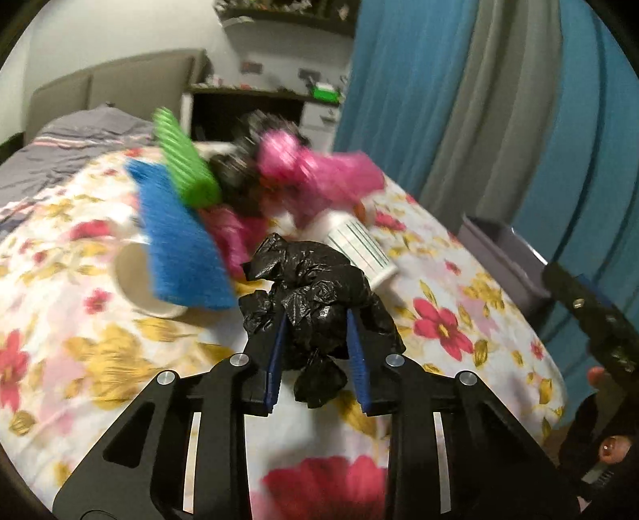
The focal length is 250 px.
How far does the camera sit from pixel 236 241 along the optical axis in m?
0.204

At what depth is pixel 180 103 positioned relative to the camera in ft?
3.784

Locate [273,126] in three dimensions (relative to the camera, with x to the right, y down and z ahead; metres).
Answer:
(-0.045, -0.130, 0.211)

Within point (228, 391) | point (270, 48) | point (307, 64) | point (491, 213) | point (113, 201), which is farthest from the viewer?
point (307, 64)

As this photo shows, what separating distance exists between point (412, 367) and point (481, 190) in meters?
0.625

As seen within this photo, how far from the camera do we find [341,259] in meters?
0.140

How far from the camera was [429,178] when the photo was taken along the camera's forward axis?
63.9cm

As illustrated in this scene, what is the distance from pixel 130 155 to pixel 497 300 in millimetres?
784

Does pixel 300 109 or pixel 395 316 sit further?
pixel 300 109

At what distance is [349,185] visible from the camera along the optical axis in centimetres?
21.4

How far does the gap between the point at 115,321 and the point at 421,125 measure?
2.724 feet

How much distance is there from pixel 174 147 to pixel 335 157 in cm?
14.8

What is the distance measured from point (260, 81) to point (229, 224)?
1.855 m

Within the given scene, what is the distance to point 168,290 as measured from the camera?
126 millimetres

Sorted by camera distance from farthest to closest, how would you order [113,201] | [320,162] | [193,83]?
[193,83], [113,201], [320,162]

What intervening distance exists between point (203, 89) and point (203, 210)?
1308 mm

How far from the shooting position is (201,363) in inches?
5.61

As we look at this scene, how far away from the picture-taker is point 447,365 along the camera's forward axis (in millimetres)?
181

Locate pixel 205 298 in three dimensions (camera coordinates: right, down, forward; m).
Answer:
(-0.079, 0.027, 0.156)

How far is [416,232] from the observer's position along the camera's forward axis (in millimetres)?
371

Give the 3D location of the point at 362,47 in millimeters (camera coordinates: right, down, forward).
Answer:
(234, -1135, 937)

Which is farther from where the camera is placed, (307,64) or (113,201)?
(307,64)

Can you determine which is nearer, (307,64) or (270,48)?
(270,48)
